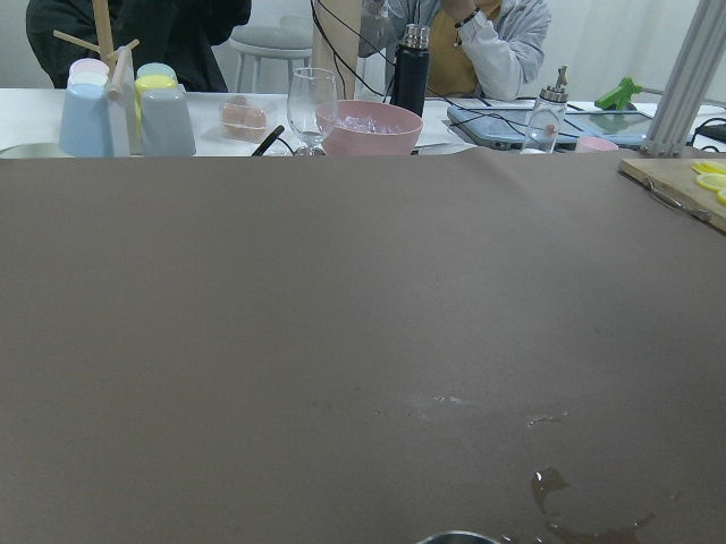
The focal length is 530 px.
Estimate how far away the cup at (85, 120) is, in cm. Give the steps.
True size ~ 6.2 cm
Edge pixels: (61, 120), (108, 120)
Size in pixels = 108 - 61 = 47 px
Distance from the camera = focal length * true size / size in pixels = 530 * 6.2 / 47 = 69.9 cm
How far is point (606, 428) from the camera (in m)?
0.369
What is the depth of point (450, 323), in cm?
45.1
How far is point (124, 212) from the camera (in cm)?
55.0
